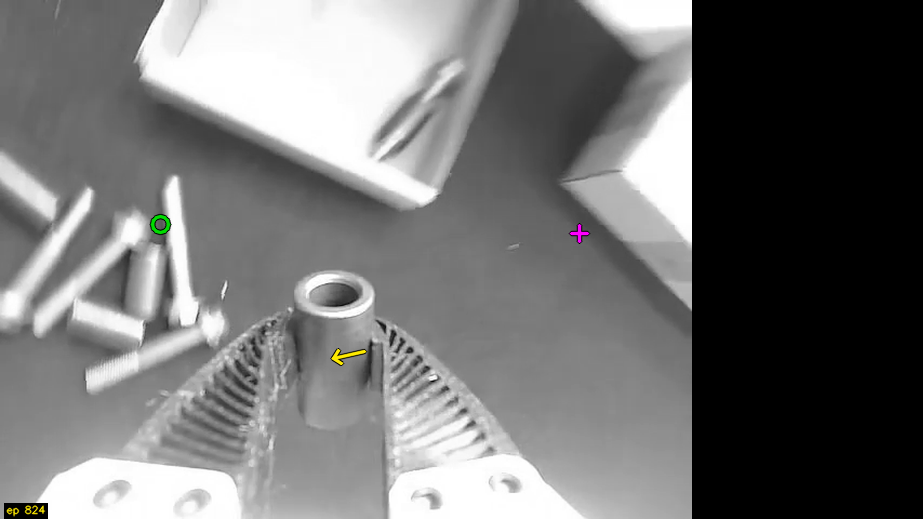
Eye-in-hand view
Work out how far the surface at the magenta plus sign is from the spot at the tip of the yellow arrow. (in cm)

27.8

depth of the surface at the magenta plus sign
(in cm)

33.9

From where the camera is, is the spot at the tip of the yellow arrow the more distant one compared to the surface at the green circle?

no

